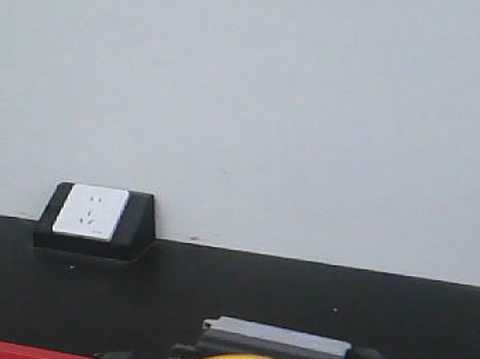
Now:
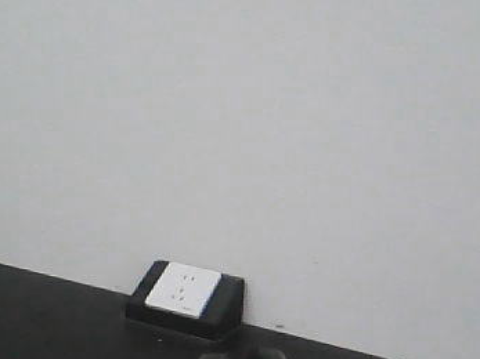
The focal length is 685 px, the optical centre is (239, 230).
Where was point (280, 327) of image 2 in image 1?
[194, 239]
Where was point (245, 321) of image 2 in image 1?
[159, 236]
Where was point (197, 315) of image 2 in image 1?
[107, 237]
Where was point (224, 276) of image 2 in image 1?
[133, 194]
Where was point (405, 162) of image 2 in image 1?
[305, 63]
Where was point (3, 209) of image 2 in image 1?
out of view
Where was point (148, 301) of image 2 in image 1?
[56, 227]
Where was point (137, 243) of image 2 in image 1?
[37, 166]
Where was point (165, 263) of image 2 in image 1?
[69, 185]
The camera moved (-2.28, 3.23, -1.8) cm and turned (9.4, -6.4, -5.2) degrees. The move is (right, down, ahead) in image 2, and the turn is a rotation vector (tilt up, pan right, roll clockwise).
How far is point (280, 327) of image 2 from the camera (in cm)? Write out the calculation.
Same point in image 1: (194, 239)
Lens distortion: small
With the camera's turn undone = (194, 239) rotated by (-9.4, 6.4, 5.2) degrees = (265, 352)
Disparity in y = 352 − 327 = 25 px
Pixels from centre = 352 − 230 = 122 px
Depth = (focal length × move down − pixels from centre × move ahead) ÷ disparity = (685 × 3.23 − 122 × (-1.8)) ÷ 25 = (2212.55 − (-219.6)) ÷ 25 = 2432.15 ÷ 25 = 97.3 cm
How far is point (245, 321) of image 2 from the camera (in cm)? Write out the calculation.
Same point in image 1: (159, 236)
Lens distortion: small
With the camera's turn undone = (159, 236) rotated by (-9.4, 6.4, 5.2) degrees = (230, 345)
Disparity in y = 345 − 321 = 24 px
Pixels from centre = 345 − 230 = 115 px
Depth = (focal length × move down − pixels from centre × move ahead) ÷ disparity = (685 × 3.23 − 115 × (-1.8)) ÷ 24 = (2212.55 − (-207)) ÷ 24 = 2419.55 ÷ 24 = 100.8 cm
